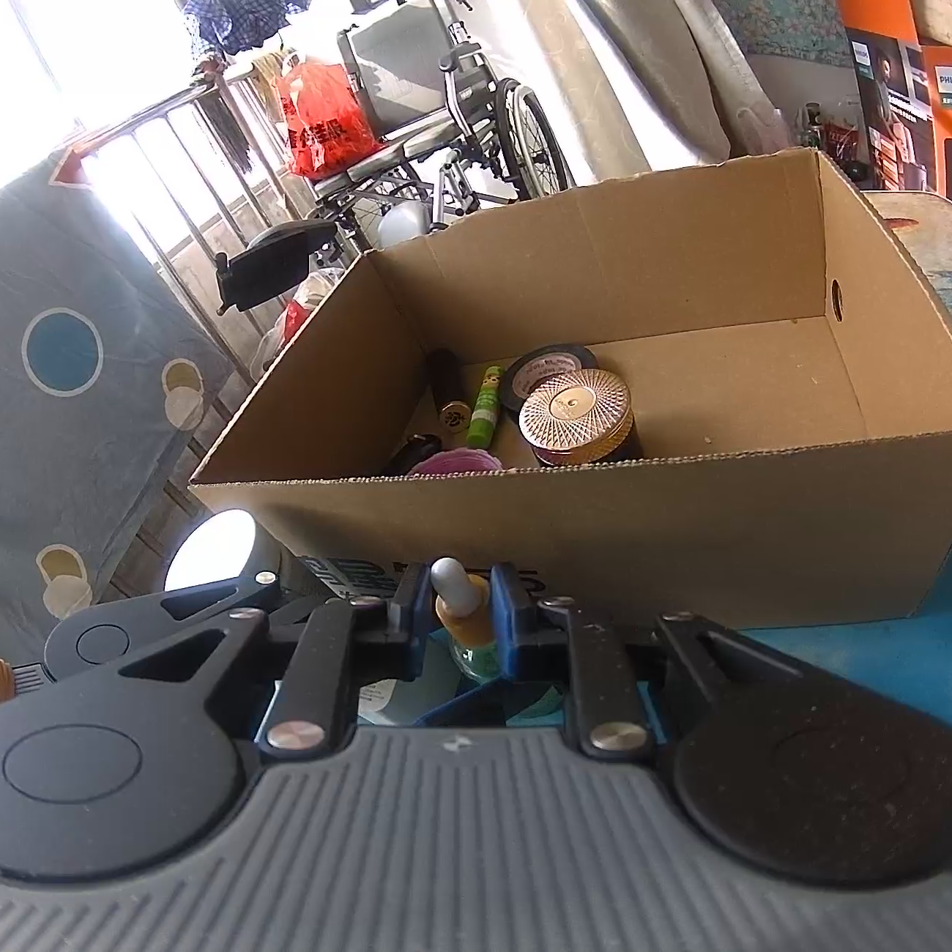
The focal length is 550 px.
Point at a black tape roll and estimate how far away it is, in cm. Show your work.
Position in the image: (532, 368)
Opposite edges: (500, 401), (582, 346)
Span in the image = √((582 − 500)² + (401 − 346)²) = 99 px
Actual span ≈ 6.5 cm
Depth = focal length × actual span ÷ span in the image = 550 × 6.5 ÷ 99 = 36.1 cm
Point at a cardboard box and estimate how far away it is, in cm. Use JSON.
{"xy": [817, 418], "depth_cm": 24.9}
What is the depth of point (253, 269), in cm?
105.0
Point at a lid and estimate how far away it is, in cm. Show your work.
Position in the image: (578, 414)
Opposite edges: (521, 428), (631, 406)
Span in the image = √((631 − 521)² + (428 − 406)²) = 112 px
Actual span ≈ 5.6 cm
Depth = focal length × actual span ÷ span in the image = 550 × 5.6 ÷ 112 = 27.5 cm
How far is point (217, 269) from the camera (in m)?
1.00
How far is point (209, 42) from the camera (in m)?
1.11
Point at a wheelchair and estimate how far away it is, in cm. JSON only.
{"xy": [427, 87], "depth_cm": 144.7}
